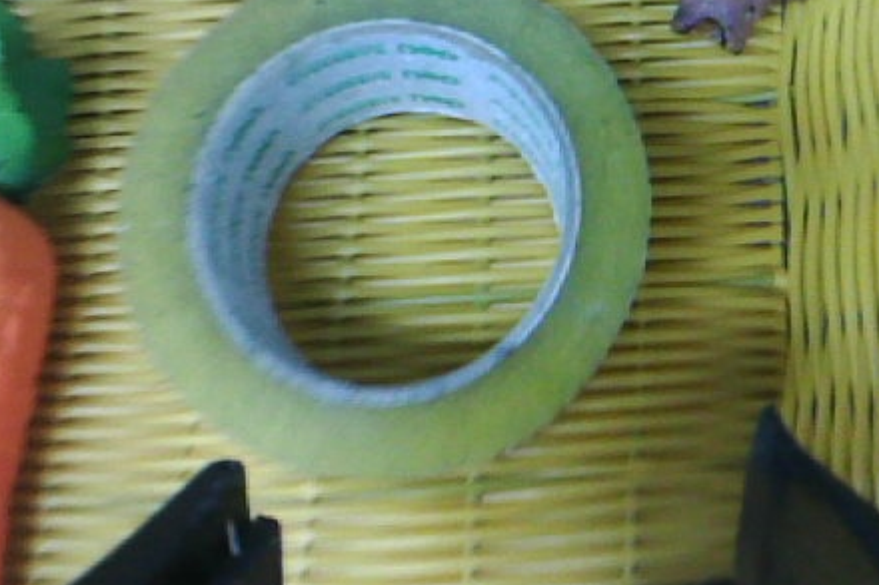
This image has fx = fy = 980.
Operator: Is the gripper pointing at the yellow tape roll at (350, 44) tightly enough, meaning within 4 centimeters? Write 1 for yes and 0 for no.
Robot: 0
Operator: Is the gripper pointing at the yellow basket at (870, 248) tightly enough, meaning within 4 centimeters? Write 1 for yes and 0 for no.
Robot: 0
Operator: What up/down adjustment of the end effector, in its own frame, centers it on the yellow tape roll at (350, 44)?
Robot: The gripper should go 3.8 centimeters up.
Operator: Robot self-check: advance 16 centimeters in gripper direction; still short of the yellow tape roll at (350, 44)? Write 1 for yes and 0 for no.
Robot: 0
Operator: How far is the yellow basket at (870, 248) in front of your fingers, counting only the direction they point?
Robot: 11.1 centimeters along the approach axis.
